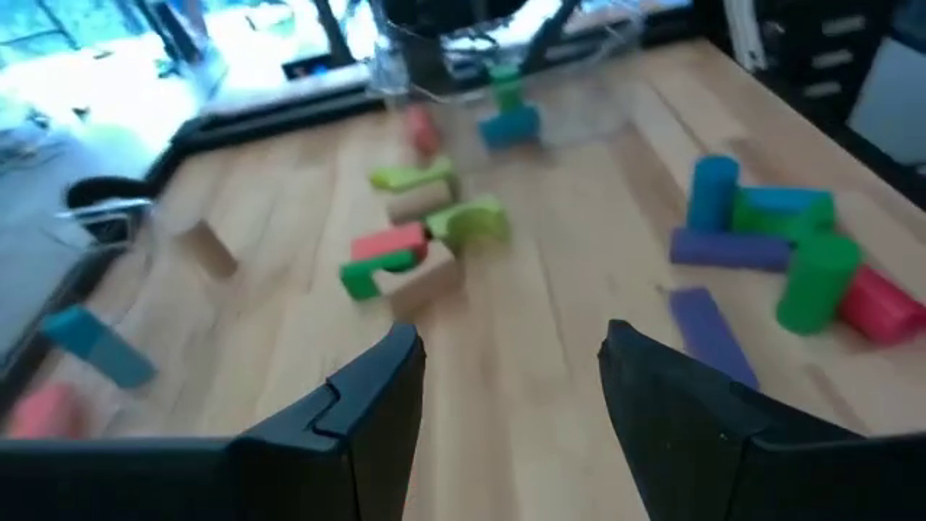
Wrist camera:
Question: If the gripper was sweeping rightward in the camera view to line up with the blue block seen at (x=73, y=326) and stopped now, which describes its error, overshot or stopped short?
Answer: Overshot.

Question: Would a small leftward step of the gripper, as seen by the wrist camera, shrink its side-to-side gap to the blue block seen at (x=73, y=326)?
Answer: Yes.

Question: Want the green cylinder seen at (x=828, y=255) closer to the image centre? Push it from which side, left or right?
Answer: Right.

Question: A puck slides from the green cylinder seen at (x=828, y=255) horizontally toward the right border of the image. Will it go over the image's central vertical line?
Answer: No.

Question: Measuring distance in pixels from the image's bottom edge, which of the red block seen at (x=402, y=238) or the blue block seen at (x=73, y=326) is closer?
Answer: The blue block.

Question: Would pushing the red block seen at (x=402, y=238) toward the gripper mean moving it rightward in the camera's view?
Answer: Yes.

